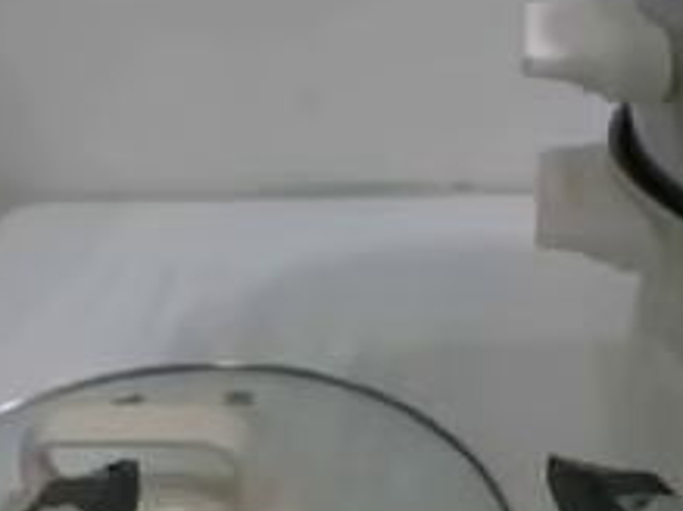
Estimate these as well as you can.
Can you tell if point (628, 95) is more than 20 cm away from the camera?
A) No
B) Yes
B
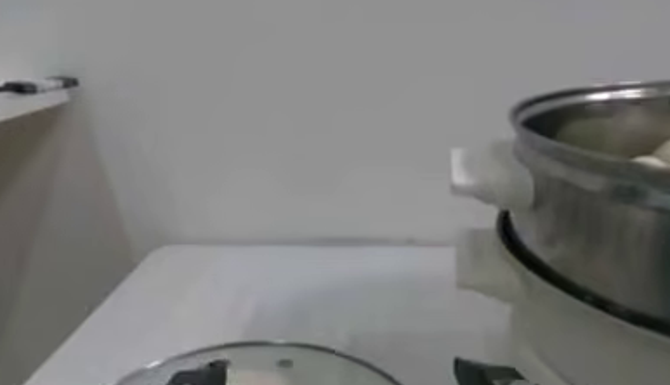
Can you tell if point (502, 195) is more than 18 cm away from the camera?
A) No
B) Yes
B
